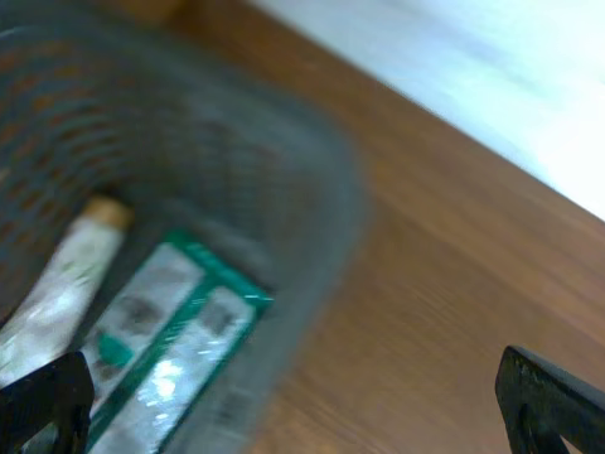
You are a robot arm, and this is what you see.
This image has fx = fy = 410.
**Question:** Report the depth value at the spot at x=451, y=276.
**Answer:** ~19.9 in

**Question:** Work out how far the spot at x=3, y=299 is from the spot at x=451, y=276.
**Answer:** ~19.5 in

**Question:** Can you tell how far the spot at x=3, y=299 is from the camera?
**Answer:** ~15.8 in

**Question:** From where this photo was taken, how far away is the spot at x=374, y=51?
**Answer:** ~22.2 in

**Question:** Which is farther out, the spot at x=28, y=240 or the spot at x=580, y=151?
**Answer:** the spot at x=580, y=151

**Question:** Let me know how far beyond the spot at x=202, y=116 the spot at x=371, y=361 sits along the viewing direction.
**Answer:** ~7.7 in

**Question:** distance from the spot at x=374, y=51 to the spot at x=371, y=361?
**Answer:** ~16.1 in

